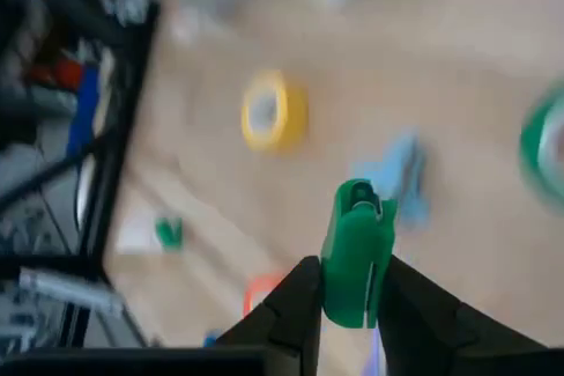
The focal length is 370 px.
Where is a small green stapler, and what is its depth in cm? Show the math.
Position in the image: (351, 252)
Endpoints: (340, 325), (372, 184)
Size in the image = √((372 − 340)² + (325 − 184)²) = 145 px
Actual size ≈ 3.8 cm
Depth = focal length × actual size ÷ size in the image = 370 × 3.8 ÷ 145 = 9.7 cm
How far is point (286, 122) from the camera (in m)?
0.309
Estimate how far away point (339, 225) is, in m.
0.087
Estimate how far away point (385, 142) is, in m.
0.270
